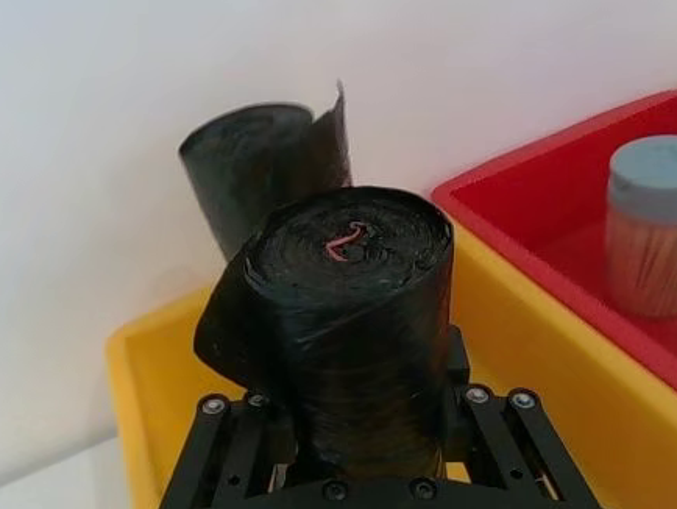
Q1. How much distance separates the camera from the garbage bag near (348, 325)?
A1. 12.3 cm

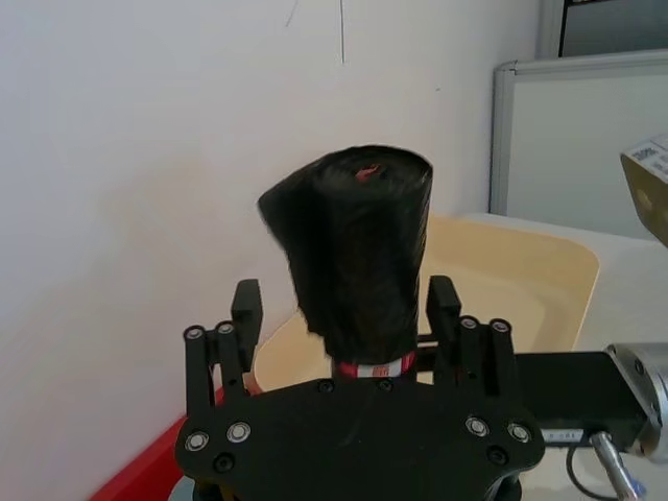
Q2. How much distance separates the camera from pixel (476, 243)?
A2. 56.6 cm

